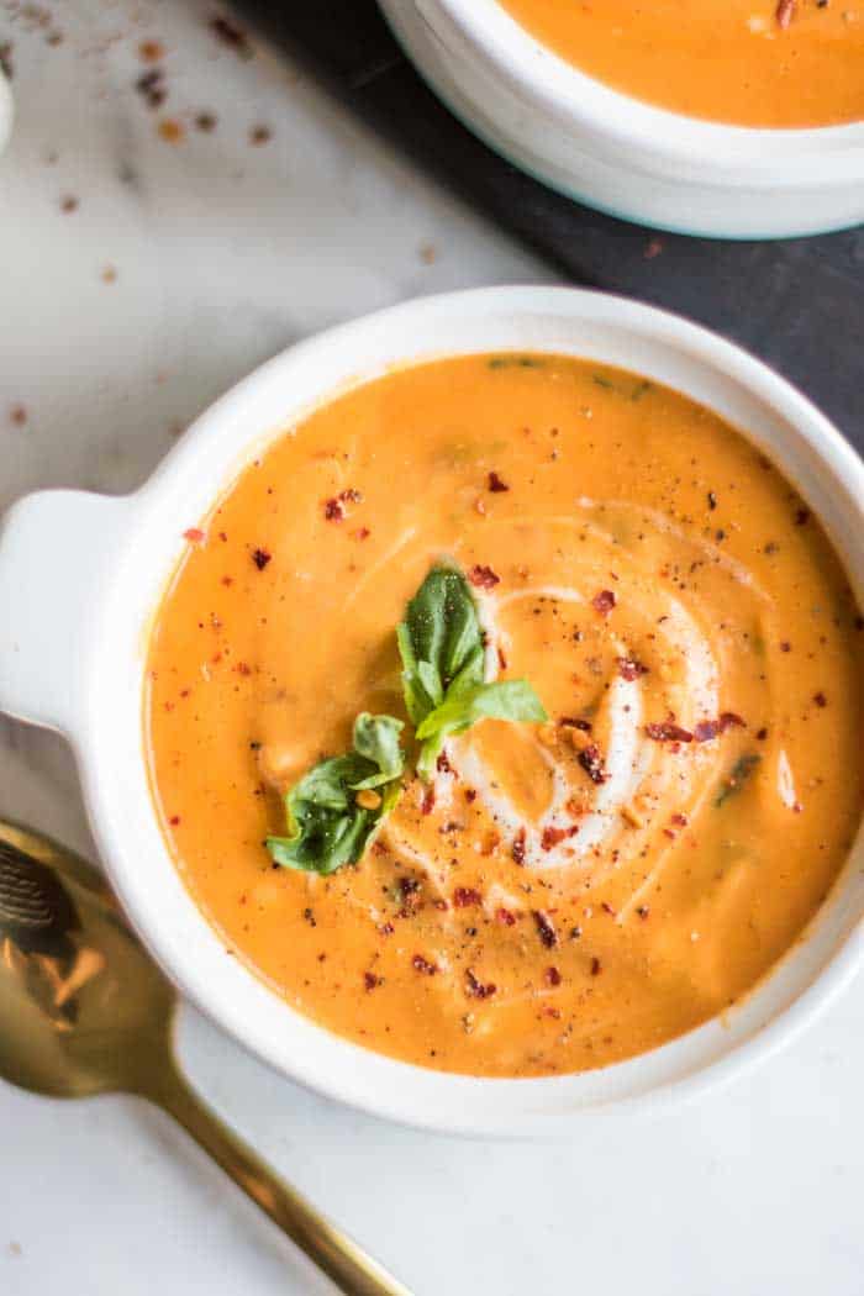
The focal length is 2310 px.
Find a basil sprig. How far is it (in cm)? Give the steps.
Location: (451, 668)
Endpoints: (430, 572), (467, 727)
Size in the image = sqrt((467 - 430)^2 + (727 - 572)^2) = 159 px
Physical size ≈ 2.9 cm
Depth = focal length * physical size / size in the image = 2310 * 2.9 / 159 = 42.1 cm
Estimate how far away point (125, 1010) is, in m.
0.479
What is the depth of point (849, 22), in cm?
40.9
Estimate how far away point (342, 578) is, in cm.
43.0
